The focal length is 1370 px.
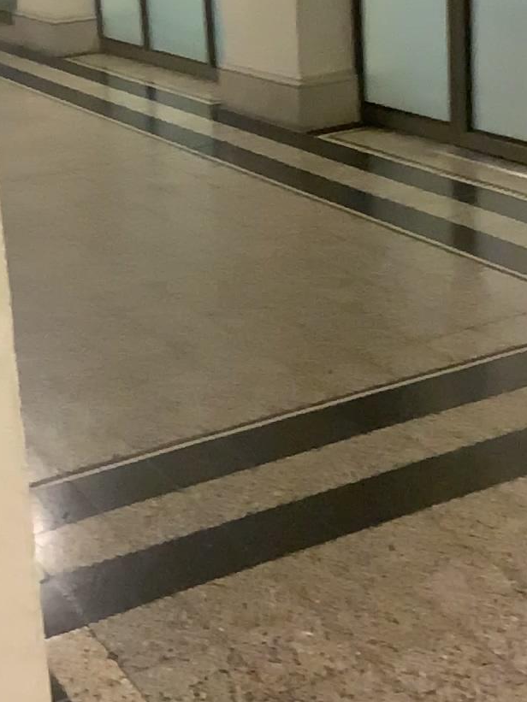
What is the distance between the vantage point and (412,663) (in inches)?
102

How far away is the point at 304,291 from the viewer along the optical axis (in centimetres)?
458

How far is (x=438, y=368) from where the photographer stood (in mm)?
3900

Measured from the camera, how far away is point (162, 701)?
253 cm

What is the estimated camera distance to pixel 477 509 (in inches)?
123

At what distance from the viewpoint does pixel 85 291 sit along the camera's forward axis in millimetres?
4670

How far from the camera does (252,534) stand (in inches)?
121

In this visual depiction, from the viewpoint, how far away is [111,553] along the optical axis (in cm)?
302
